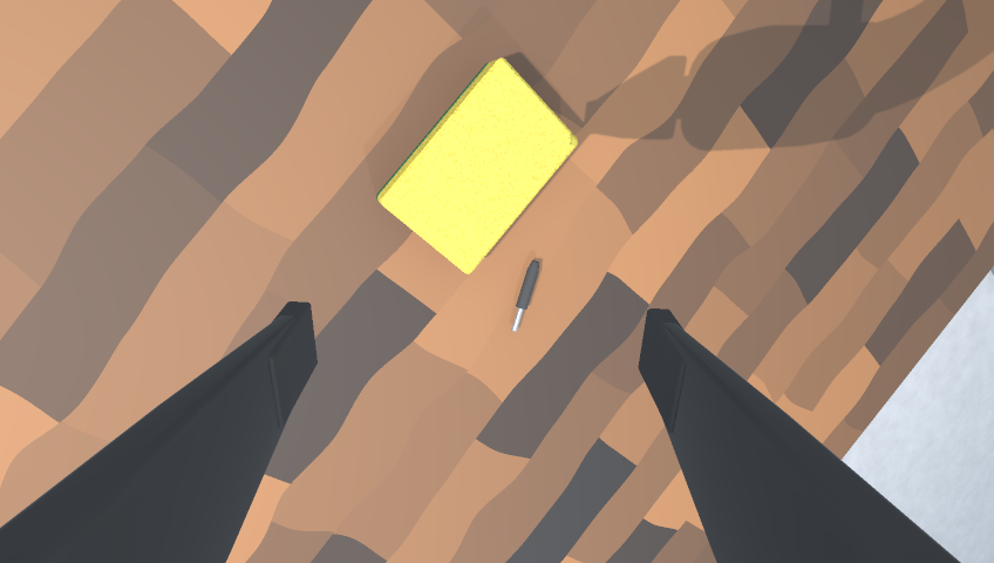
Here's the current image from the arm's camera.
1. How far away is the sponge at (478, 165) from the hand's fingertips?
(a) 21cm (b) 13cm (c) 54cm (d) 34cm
a
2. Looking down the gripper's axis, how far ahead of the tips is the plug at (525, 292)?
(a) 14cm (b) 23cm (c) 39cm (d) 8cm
b
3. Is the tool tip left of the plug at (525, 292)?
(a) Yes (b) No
a
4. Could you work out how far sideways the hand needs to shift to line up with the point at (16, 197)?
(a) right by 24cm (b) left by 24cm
b
